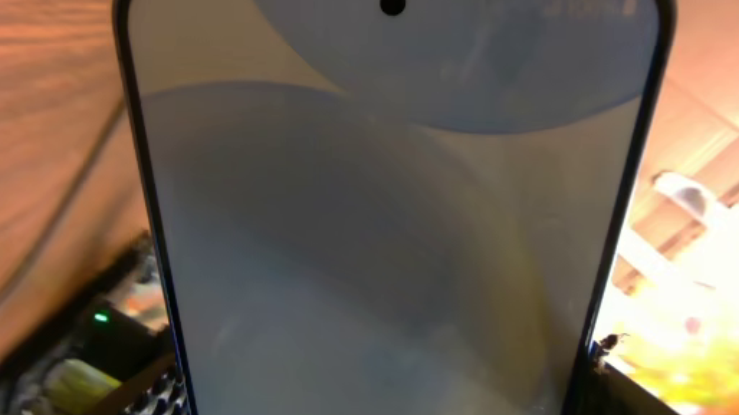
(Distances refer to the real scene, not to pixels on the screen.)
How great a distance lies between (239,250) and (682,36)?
3.125 feet

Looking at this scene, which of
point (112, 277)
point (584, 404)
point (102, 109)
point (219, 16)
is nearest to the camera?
point (219, 16)

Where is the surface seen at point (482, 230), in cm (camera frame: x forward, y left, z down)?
(7.5, -1.8, 0.4)

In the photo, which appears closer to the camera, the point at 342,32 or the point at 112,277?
the point at 342,32

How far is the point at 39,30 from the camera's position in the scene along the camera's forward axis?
0.739ft

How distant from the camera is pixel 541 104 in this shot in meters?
0.068

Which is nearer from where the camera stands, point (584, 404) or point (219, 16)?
point (219, 16)

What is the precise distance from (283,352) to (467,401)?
36mm

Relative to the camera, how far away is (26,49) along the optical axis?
0.224m

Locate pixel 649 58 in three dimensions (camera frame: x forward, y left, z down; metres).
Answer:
(0.065, -0.038, -0.021)

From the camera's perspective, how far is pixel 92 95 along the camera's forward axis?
0.303m

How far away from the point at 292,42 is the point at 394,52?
1.4cm

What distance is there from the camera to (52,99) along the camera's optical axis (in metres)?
0.266

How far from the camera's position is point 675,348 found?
1.090 m

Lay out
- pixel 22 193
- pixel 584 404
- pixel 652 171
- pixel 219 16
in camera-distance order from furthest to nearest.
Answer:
pixel 652 171, pixel 22 193, pixel 584 404, pixel 219 16

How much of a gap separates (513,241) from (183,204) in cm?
5.4

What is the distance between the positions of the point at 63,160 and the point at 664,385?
1337mm

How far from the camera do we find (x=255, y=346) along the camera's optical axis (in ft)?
0.278

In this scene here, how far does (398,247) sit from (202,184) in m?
0.033

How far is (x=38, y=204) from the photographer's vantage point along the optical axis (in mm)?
317

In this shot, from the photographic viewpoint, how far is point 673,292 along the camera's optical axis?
1025 mm

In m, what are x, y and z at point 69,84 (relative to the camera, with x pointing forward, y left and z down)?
(0.272, 0.177, -0.073)
